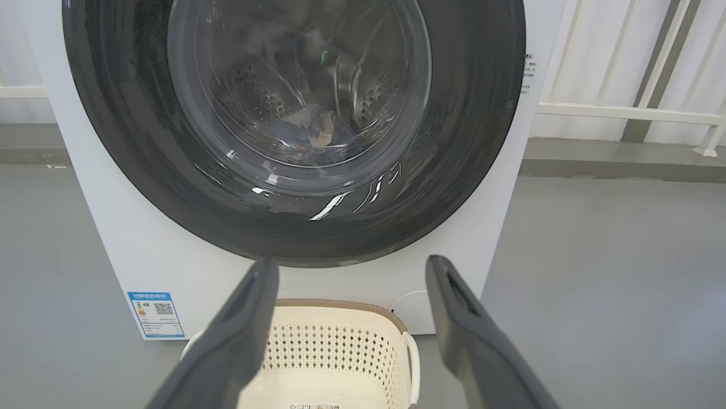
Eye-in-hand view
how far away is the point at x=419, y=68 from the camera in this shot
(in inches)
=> 15.6
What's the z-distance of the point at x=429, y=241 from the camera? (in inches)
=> 20.7
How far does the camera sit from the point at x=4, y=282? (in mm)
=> 717
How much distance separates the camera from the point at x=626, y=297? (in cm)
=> 75.9
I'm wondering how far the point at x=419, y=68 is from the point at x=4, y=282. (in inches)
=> 35.9
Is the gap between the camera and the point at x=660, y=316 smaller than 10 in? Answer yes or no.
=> no
